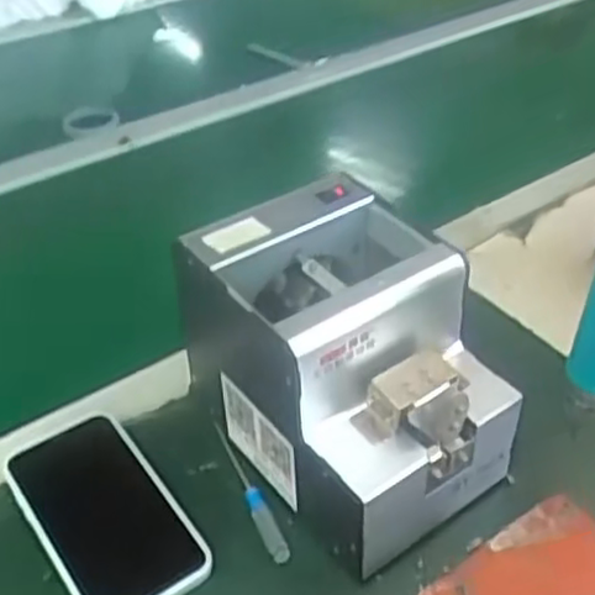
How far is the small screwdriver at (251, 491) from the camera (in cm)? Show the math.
Opposite edges: (215, 421), (284, 563)
Physical size parallel to the image plane ≈ 9.9 cm
Apparent size = √((284 - 215)² + (563 - 421)²) = 158 px
Focal length ≈ 840 px
Distance from the camera = focal length × physical size / apparent size = 840 × 9.9 / 158 = 52.6 cm
